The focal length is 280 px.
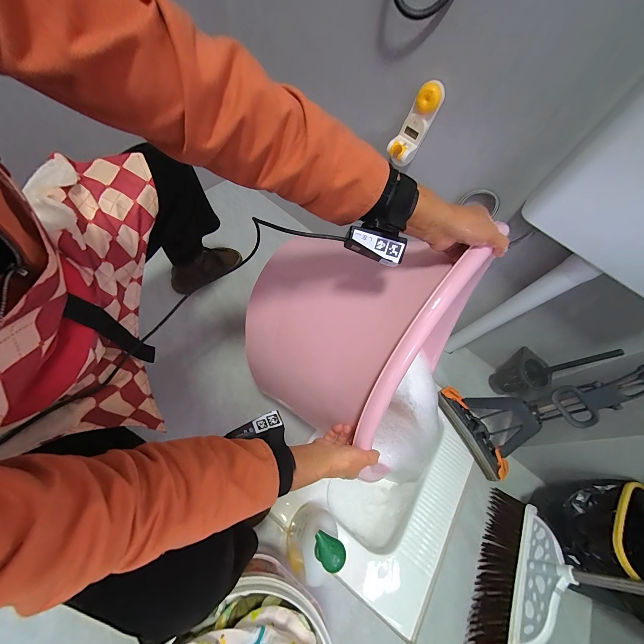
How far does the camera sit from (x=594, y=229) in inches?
21.20

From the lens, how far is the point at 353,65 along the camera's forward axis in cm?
74.7

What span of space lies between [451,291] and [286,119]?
0.857 ft

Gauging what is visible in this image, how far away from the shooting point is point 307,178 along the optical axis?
272 millimetres

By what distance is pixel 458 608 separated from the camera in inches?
27.08

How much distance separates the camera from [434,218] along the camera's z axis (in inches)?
12.46

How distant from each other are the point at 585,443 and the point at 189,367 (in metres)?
1.049

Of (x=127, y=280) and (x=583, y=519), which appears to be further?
(x=583, y=519)

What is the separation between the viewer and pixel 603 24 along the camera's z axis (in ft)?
1.187

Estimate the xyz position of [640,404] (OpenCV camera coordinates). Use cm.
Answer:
(65.6, 16.9, 57.2)

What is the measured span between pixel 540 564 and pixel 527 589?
6.1 centimetres

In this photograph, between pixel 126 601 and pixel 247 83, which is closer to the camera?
pixel 247 83

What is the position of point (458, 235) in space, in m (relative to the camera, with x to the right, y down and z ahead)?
(0.164, -0.104, 0.335)

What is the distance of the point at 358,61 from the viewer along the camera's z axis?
72.3 cm

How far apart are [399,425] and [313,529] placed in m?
0.277

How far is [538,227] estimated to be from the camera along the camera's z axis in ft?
1.976

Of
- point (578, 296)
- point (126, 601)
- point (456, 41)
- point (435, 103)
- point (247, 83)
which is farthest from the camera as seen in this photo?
point (578, 296)

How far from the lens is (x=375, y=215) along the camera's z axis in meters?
0.315

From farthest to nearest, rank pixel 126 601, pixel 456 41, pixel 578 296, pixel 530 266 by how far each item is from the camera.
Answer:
pixel 530 266
pixel 578 296
pixel 456 41
pixel 126 601

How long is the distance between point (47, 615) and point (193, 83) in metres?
0.901

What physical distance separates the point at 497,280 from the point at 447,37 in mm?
568

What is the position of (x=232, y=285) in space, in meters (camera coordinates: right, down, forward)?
(-0.309, -0.126, 0.957)
